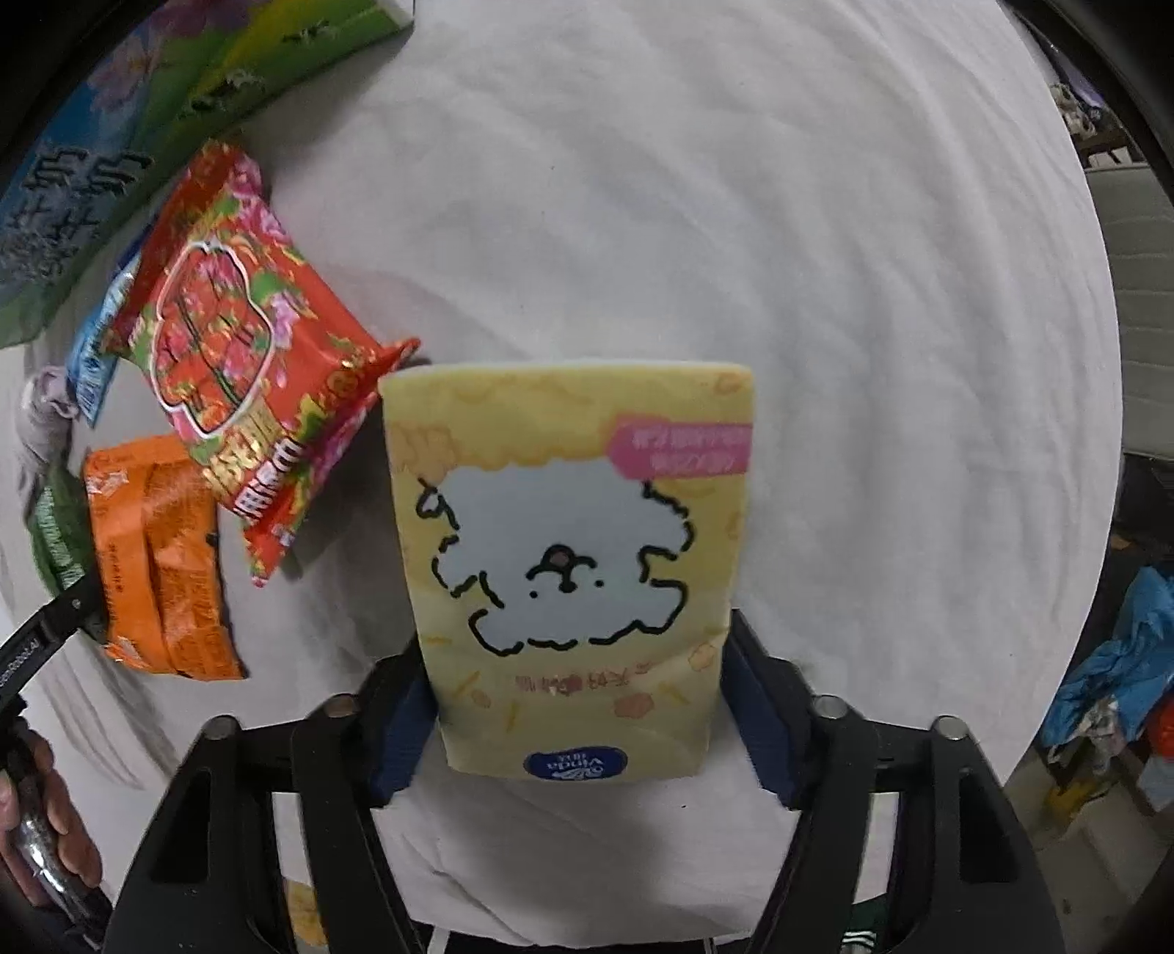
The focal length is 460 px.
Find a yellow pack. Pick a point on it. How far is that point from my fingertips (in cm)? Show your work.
Where the fingertips would meet: at (586, 622), depth ≈ 12.9 cm
Yellow pack: at (572, 505), depth ≈ 7.7 cm
Forward = object depth - fingertip depth = 7.7 - 12.9 = -5.2 cm
Right of the fingertips ≈ -0.3 cm
Down from the fingertips ≈ -3.5 cm
Distance = √(forward² + right² + down²) = √((-5.2)² + (-0.3)² + (-3.5)²) = 6.3 cm
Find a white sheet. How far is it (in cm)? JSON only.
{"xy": [841, 197], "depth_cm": 8.6}
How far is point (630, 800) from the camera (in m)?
0.116
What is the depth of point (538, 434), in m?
0.073
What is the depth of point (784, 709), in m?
0.071
